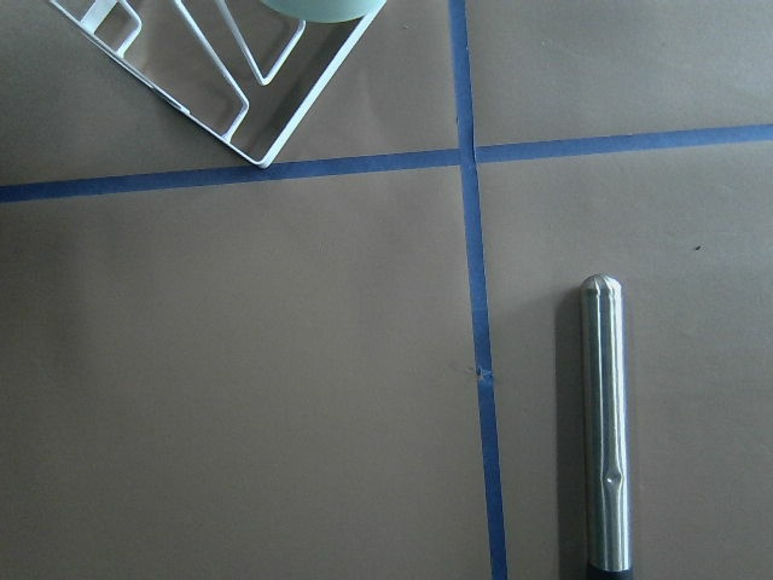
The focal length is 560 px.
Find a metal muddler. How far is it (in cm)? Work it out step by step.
Location: (604, 423)
Edge pixels: (585, 427), (626, 426)
Apparent size = √((626 - 585)² + (427 - 426)²) = 41 px
Real size ≈ 2.3 cm
Depth = focal length · real size / apparent size = 560 · 2.3 / 41 = 31.4 cm
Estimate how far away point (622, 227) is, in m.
0.34
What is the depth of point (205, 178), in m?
0.33
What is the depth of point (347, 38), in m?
0.33
